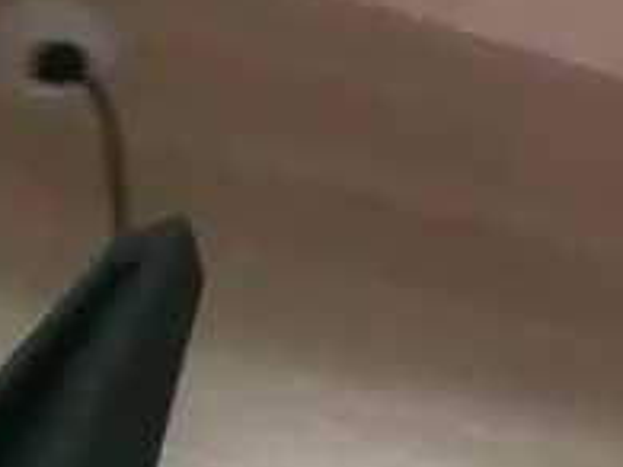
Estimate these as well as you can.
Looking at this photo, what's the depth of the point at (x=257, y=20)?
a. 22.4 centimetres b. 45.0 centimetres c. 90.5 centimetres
b.
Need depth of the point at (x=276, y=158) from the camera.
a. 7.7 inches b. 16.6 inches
b.
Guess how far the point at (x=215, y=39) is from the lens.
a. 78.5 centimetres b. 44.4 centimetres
b.
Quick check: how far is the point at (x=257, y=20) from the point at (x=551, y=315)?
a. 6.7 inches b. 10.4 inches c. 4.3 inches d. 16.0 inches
a.
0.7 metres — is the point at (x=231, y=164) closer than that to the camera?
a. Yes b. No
a.
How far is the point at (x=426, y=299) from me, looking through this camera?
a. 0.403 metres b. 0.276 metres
a.
